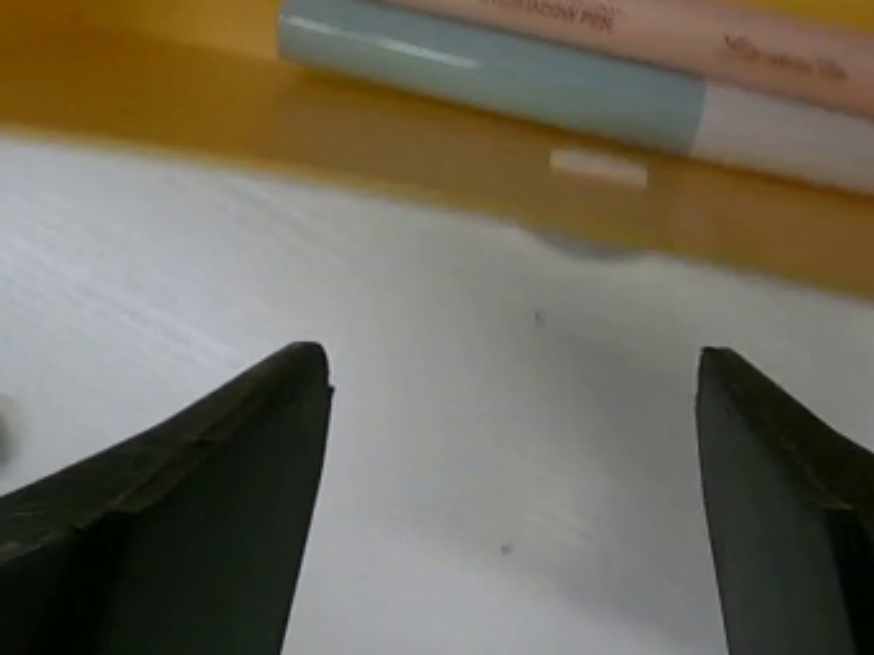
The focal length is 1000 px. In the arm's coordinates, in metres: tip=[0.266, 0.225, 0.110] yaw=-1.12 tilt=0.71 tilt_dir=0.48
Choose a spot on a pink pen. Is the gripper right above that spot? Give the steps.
Pink pen: pixel (551, 14)
Where the gripper would land: (537, 256)
Gap right in the image ≈ 0.006 m
Gap up in the image ≈ 0.053 m
Image right, in the arm's axes = (cos(yaw), sin(yaw)) = (cos(-1.12), sin(-1.12)) = (0.436, -0.900)
Image up, in the arm's axes = (-sin(yaw), cos(yaw)) = (0.900, 0.436)
Move = gap right · image right + gap up · image up = 0.006 · (0.436, -0.900) + 0.053 · (0.900, 0.436) = (0.050, 0.018) m
Target = tip + move = (0.266, 0.225) + (0.050, 0.018) = (0.316, 0.243) m
Distance to move = √(0.050² + 0.018²) = 0.053 m
Lined up (within 0.02 m)? 0.053 ≥ 0.02, so no
